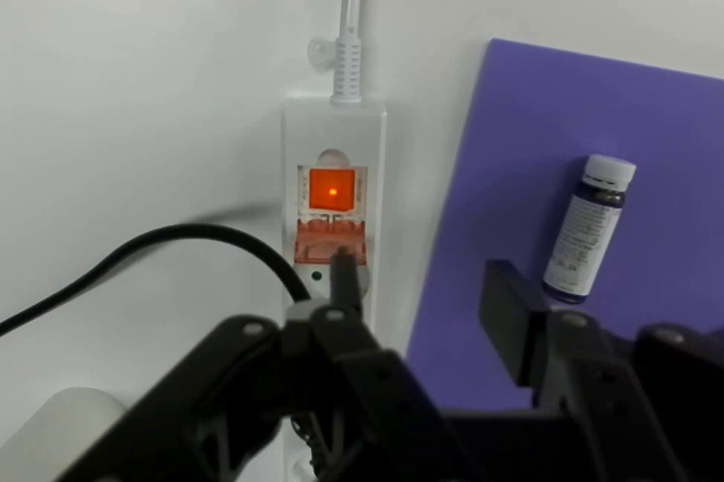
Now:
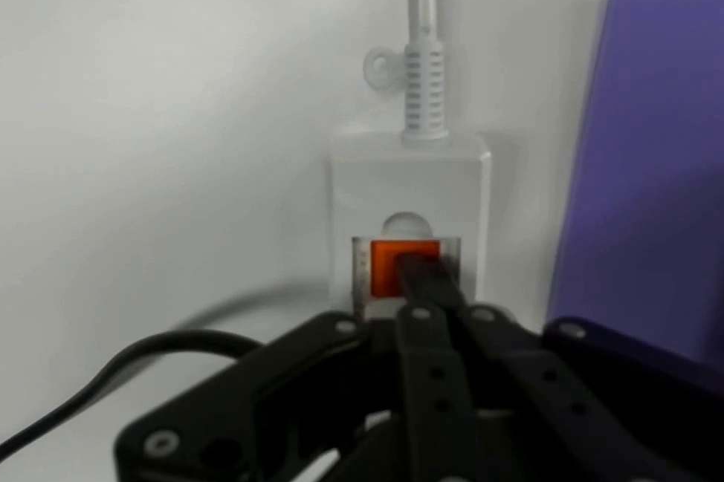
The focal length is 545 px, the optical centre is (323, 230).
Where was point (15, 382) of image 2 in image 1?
[20, 272]
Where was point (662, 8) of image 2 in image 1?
[520, 55]
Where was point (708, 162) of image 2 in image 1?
[537, 156]
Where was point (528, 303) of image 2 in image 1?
[420, 239]
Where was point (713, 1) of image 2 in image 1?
[549, 55]
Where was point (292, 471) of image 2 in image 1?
on the gripper
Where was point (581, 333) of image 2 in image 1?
on the gripper
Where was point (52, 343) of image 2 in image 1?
[58, 243]
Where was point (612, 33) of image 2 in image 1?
[489, 66]
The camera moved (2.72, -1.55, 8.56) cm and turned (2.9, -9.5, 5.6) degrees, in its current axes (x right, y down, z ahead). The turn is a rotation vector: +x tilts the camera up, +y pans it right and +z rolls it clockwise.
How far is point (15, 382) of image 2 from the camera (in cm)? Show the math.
Same point in image 1: (20, 272)
Lens distortion: small
Corrected for the turn = (20, 272) rotated by (-2.9, 9.5, -5.6) degrees = (134, 319)
Parallax in x = 134 - 15 = 119 px
Pixels from centre = 134 - 323 = -189 px
Depth = (focal length * move right - pixels from centre * move ahead) / parallax = (545 * 2.72 - (-189) * 8.56) / 119 = (1482.4 - (-1617.84)) / 119 = 3100.24 / 119 = 26.1 cm
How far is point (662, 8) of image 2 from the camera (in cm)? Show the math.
Same point in image 1: (520, 55)
Lens distortion: small
Corrected for the turn = (520, 55) rotated by (-2.9, 9.5, -5.6) degrees = (607, 49)
Parallax in x = 607 - 662 = -55 px
Pixels from centre = 607 - 323 = 284 px
Depth = (focal length * move right - pixels from centre * move ahead) / parallax = (545 * 2.72 - 284 * 8.56) / (-55) = (1482.4 - 2431.04) / (-55) = -948.64 / (-55) = 17.2 cm
